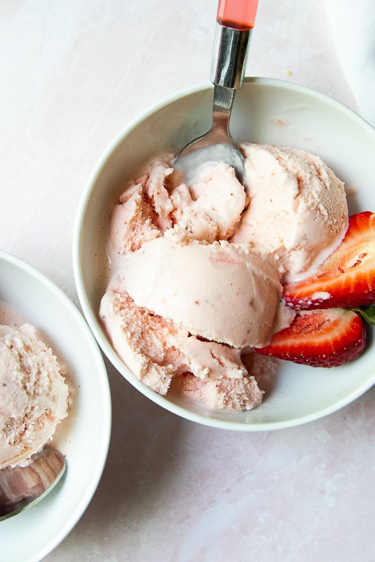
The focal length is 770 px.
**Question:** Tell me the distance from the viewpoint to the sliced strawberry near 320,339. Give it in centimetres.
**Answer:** 30.9 centimetres

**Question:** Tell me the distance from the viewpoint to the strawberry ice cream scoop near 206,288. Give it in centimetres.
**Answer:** 29.1 centimetres

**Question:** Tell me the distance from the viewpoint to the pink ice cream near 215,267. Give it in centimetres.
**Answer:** 29.4 centimetres

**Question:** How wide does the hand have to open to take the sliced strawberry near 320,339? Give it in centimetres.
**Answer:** 2.2 centimetres

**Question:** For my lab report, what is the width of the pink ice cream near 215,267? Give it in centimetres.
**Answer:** 10.8 centimetres

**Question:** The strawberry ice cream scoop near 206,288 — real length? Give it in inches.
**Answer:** 2.4 inches

